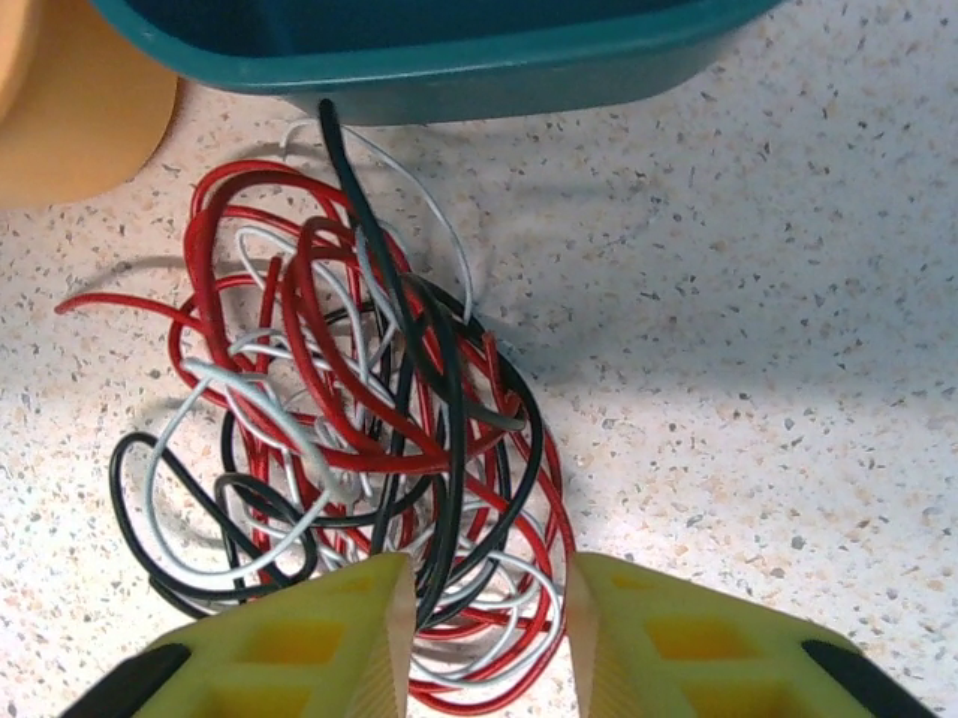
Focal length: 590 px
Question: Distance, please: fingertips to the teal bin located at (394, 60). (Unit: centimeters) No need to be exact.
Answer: 9 centimeters

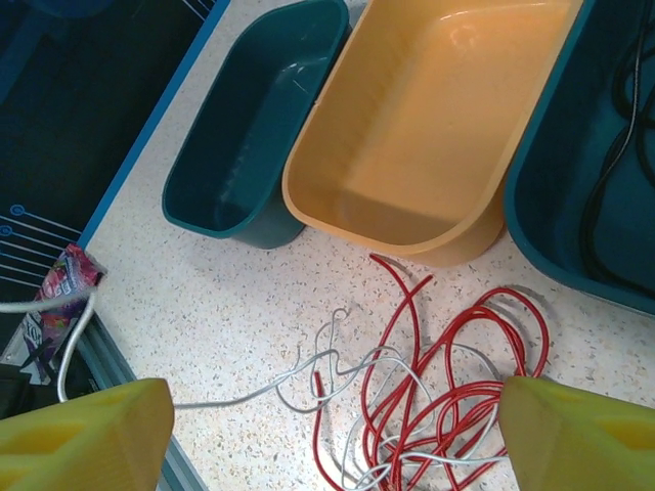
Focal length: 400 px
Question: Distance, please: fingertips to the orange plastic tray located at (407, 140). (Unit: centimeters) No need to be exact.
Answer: 27 centimeters

